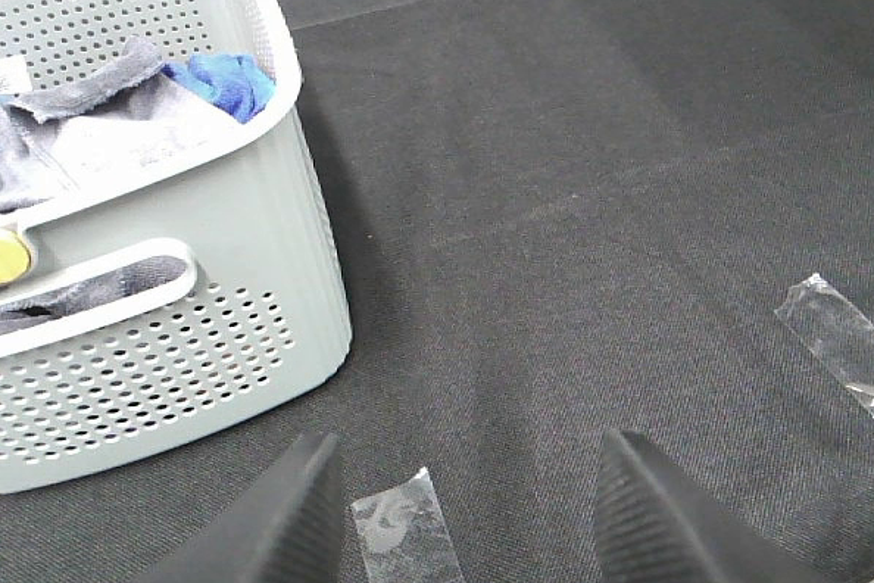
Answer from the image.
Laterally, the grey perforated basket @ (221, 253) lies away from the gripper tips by 108 millimetres to the left.
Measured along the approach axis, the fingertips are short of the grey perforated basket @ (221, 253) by 215 millimetres.
